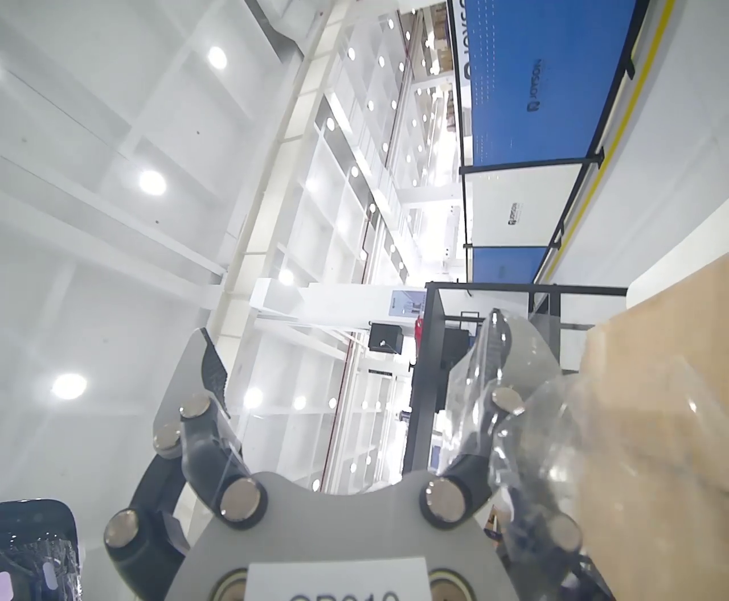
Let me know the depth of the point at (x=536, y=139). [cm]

The camera is 217.0 cm from the point at (x=536, y=139).

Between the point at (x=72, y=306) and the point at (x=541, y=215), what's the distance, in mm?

I'd say 4671 mm.

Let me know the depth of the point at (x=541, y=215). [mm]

About 2868 mm from the camera.

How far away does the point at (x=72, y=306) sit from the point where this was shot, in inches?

The point at (x=72, y=306) sits about 93.9 in away.

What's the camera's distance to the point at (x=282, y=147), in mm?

That's 3986 mm.

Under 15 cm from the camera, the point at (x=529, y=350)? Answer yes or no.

yes

